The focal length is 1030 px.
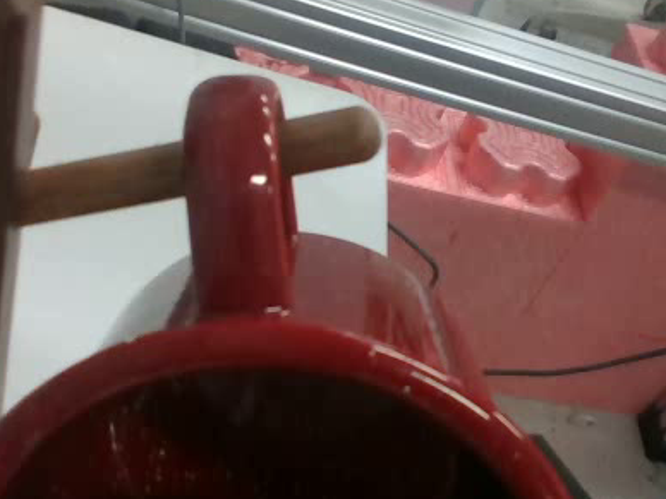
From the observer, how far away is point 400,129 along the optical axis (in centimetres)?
108.1

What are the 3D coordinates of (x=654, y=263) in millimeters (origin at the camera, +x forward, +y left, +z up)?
(1175, -363, -16)

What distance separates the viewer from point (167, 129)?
0.62m

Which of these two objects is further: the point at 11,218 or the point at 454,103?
the point at 454,103

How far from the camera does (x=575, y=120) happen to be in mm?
960

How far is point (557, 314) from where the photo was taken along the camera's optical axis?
1.24 metres

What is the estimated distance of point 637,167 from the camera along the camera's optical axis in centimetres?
107.5

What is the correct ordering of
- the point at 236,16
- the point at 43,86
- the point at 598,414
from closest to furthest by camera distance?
the point at 43,86
the point at 236,16
the point at 598,414

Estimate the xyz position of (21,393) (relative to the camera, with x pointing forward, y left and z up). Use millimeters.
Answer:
(468, 140, -65)

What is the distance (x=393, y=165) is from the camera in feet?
3.56

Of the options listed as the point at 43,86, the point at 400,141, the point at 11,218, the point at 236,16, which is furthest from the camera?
the point at 400,141

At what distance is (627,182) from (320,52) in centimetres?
37.7

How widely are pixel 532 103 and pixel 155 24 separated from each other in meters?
0.34

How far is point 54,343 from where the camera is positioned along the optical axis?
492mm

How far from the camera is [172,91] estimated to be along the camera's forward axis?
0.65 meters

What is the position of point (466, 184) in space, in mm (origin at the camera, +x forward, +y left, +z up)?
(1109, -142, 69)

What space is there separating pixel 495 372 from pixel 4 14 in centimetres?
122.5

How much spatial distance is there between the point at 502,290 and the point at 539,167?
0.552 feet

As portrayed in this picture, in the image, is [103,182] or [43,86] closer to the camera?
[103,182]

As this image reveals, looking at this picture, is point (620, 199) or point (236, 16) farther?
point (620, 199)

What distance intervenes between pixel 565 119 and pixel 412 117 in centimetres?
19.3

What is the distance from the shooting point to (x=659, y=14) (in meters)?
2.19

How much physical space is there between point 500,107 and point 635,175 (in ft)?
0.70
